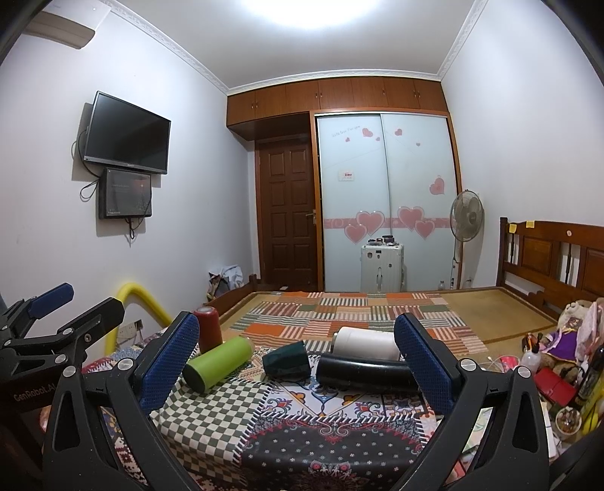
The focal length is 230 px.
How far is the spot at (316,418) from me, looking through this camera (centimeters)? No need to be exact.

Estimated at 30cm.

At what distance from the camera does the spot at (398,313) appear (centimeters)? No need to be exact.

Estimated at 112cm.

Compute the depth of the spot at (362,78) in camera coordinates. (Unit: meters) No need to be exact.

I'd estimate 1.98m.

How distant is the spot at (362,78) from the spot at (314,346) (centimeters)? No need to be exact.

The distance is about 260cm.

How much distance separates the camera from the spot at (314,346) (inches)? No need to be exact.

The spot at (314,346) sits about 35in away.

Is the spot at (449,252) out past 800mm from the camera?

yes

